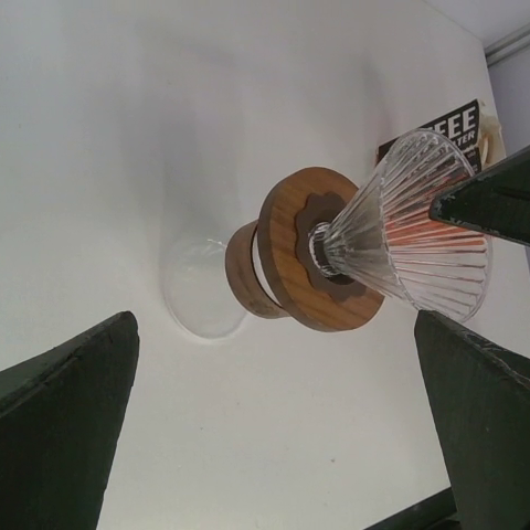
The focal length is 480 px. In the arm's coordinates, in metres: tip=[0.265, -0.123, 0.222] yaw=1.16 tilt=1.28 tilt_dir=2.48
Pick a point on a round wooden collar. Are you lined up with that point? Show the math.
Round wooden collar: at (326, 314)
Where the gripper would land if lowered straight down: (69, 370)
Gap right in the picture ≈ 0.091 m
Gap up in the picture ≈ 0.026 m
Picture right, in the arm's axes = (cos(yaw), sin(yaw)) = (cos(1.16), sin(1.16)) = (0.399, 0.917)
Picture up, in the arm's axes = (-sin(yaw), cos(yaw)) = (-0.917, 0.399)
Move = gap right × picture right + gap up × picture up = 0.091 × (0.399, 0.917) + 0.026 × (-0.917, 0.399) = (0.012, 0.094) m
Goal = tip + move = (0.265, -0.123) + (0.012, 0.094) = (0.277, -0.029) m
Distance to move = √(0.012² + 0.094²) = 0.095 m
Lined up (within 0.02 m)? 0.095 ≥ 0.02, so no
